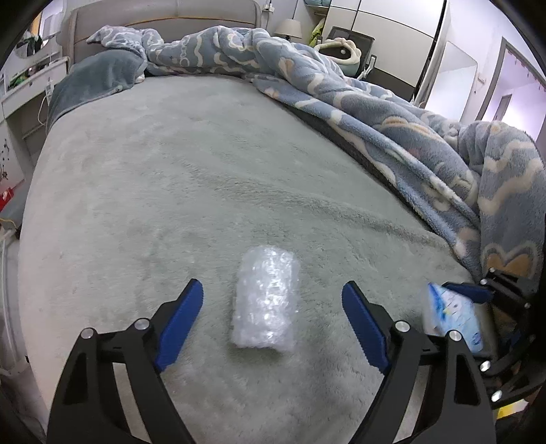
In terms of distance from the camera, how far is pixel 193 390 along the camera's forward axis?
0.285ft

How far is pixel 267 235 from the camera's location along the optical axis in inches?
6.71

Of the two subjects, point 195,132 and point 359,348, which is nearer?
point 359,348

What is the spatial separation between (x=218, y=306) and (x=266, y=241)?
0.06 m

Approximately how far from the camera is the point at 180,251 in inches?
5.75

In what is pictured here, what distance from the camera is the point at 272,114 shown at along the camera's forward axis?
363 mm

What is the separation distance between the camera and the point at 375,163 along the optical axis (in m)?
0.27

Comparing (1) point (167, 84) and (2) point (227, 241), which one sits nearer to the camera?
(2) point (227, 241)

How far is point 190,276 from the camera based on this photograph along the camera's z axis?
135 millimetres

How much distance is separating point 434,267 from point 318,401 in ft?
0.62

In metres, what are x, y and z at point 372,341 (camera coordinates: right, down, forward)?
(0.042, 0.049, 0.071)

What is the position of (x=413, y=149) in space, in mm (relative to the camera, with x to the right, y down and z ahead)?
(215, -117, 250)

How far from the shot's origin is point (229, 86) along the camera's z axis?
485mm

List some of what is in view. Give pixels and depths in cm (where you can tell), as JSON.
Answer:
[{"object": "grey plush bed cover", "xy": [187, 178], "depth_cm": 20.0}, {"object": "rumpled blue patterned blanket", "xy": [409, 137], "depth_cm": 25.0}, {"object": "grey pillow", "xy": [95, 75]}]

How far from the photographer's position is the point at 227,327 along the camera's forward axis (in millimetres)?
118

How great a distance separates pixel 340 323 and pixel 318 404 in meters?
0.06

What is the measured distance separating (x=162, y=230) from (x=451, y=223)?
333 mm

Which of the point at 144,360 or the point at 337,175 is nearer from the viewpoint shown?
the point at 144,360
